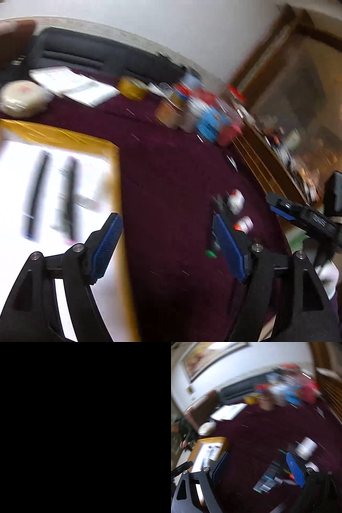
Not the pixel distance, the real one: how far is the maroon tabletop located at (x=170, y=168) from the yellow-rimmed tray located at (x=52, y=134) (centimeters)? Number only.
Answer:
26.3
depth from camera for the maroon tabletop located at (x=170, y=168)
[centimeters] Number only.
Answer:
37.9
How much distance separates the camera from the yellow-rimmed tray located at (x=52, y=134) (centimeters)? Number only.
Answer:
21.3
